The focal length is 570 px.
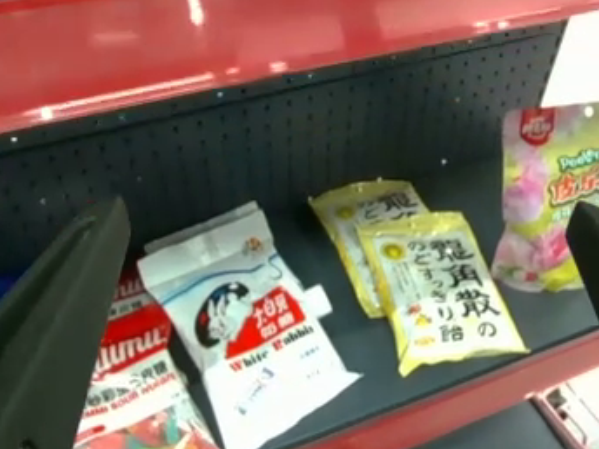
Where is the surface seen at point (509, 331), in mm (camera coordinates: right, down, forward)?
(209, 107, 562)

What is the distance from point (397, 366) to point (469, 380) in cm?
6.9

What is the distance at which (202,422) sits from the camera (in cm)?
49.2

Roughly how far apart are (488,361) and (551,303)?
0.364 ft

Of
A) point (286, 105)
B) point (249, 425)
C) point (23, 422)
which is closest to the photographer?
point (23, 422)

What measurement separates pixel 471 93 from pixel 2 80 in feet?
1.987

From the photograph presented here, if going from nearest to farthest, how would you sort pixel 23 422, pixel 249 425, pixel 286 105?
pixel 23 422, pixel 249 425, pixel 286 105

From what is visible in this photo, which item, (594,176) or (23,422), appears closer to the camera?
(23,422)

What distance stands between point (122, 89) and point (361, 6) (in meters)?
0.093

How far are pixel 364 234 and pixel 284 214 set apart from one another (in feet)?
0.361

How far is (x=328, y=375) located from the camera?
52.6 cm

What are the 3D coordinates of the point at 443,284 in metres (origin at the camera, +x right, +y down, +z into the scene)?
(0.149, 0.063, 0.587)

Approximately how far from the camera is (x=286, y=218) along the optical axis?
2.262 ft

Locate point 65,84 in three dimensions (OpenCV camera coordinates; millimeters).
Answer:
(-77, -46, 192)

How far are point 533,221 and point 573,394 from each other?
0.529 m

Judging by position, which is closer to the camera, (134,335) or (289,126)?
(134,335)

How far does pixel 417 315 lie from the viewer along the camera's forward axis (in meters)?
0.560

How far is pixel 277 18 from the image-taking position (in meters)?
0.208

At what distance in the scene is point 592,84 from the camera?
2.536 feet

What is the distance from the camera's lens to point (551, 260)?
58.1cm

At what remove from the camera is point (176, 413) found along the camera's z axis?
490 mm

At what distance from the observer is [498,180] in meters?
0.745
